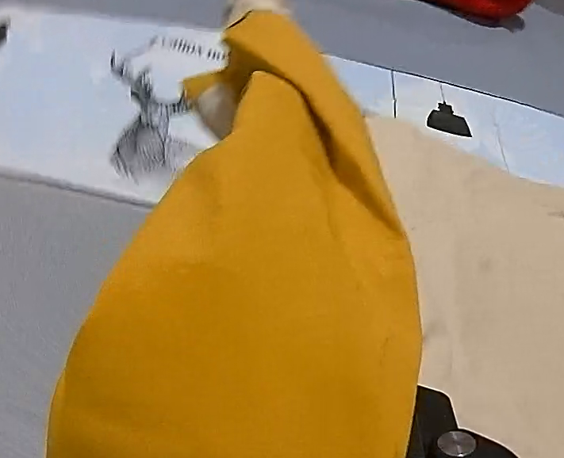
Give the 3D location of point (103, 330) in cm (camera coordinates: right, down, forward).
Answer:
(-3.0, 1.6, 7.5)

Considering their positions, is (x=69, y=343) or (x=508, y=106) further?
(x=508, y=106)

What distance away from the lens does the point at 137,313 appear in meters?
0.078

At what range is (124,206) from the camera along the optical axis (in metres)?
0.386

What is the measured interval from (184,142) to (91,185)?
9.7cm

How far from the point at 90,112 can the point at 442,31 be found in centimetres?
54.8

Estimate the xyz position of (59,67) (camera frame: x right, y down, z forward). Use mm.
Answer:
(-261, -180, 498)

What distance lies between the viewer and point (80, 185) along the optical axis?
0.392 metres

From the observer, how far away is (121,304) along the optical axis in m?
0.078

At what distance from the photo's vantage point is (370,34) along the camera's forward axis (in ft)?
2.129

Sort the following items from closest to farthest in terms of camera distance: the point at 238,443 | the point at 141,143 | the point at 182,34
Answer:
the point at 238,443
the point at 141,143
the point at 182,34

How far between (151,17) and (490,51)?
0.516 meters

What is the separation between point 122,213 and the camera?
0.381 meters

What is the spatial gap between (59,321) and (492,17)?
0.816 m

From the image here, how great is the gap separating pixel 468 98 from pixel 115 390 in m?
0.601

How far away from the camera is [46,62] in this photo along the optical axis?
0.502 metres

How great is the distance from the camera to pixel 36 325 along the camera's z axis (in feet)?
1.006

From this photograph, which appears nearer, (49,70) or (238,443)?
(238,443)

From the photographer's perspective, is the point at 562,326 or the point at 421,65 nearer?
the point at 562,326

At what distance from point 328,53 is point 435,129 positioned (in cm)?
17.5

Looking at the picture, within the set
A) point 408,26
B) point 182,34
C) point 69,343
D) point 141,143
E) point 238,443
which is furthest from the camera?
point 408,26

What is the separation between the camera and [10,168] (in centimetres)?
39.4

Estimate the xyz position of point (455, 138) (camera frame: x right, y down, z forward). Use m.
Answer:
(0.192, -0.102, 0.514)
